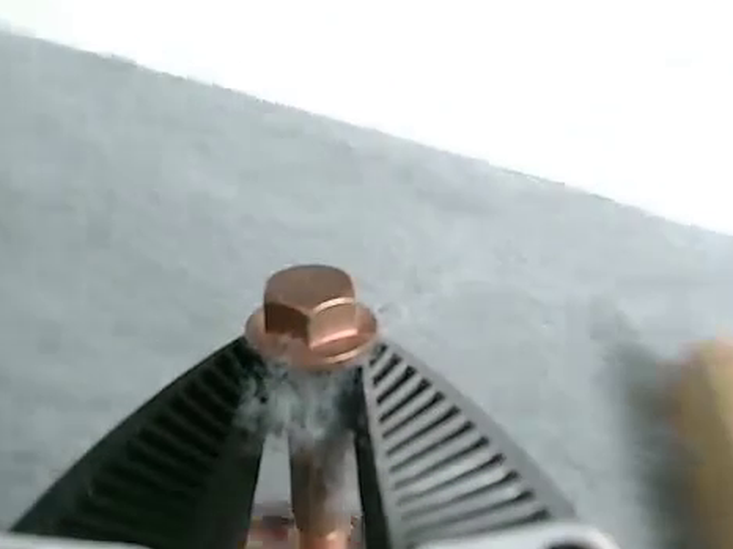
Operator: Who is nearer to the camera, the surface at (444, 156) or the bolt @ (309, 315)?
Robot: The bolt @ (309, 315) sits closer.
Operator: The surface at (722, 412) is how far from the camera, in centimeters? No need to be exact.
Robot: It's roughly 34 centimeters from the lens.
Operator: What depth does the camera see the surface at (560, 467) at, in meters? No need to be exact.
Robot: The camera is 0.34 meters from the surface at (560, 467).
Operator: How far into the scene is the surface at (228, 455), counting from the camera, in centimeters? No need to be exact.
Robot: Estimated at 10 centimeters.
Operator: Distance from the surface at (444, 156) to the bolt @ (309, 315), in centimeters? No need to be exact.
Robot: approx 41 centimeters
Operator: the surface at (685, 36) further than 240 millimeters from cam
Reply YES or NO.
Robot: YES
